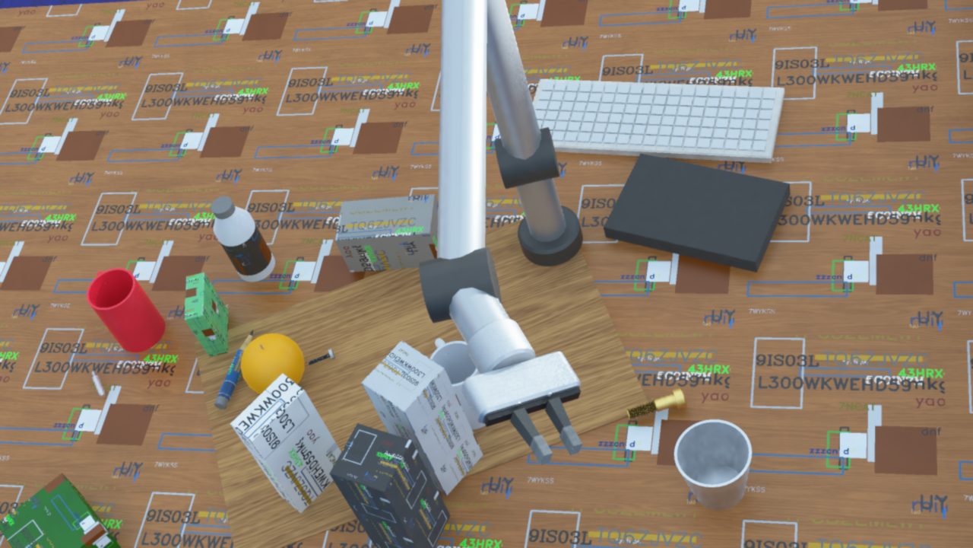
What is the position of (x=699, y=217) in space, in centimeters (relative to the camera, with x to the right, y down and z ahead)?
(28.1, -7.5, 188.4)

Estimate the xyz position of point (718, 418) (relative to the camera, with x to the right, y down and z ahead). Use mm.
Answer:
(280, 175, 1724)

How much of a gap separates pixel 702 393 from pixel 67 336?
91.1 centimetres

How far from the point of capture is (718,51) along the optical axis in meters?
2.09

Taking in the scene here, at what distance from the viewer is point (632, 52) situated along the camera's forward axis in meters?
2.13

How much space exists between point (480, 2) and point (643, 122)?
541 millimetres

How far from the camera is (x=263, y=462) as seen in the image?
1.69m

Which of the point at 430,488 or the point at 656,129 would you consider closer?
the point at 430,488

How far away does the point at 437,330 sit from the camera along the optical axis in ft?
6.21

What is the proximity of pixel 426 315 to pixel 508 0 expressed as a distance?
0.61 metres

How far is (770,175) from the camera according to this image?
1.93 metres

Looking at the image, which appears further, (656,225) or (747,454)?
(656,225)

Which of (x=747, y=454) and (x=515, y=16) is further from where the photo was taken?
(x=515, y=16)

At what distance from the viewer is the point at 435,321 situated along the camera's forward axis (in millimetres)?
1440

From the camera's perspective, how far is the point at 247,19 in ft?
7.77

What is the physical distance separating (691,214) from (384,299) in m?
0.43

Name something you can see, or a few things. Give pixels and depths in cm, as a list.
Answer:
- box (390, 490): 156.2 cm
- marker (232, 377): 190.3 cm

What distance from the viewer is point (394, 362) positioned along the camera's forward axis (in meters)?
1.63
